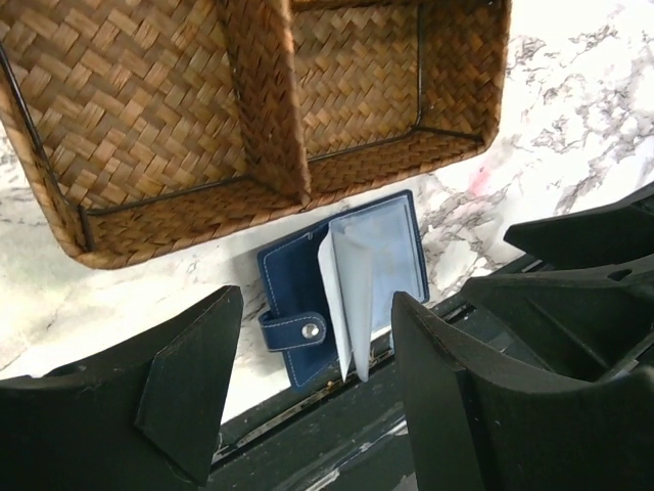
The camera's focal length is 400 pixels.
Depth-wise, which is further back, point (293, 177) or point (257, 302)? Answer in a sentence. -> Point (257, 302) is deeper.
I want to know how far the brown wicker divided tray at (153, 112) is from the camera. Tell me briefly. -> Estimated at 22.2 centimetres.
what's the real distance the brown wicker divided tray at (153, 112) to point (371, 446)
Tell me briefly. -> Approximately 31.7 centimetres.
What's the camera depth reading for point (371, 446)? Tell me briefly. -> Depth: 35.6 centimetres.
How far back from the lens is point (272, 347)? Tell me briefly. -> 24.4 centimetres, roughly.
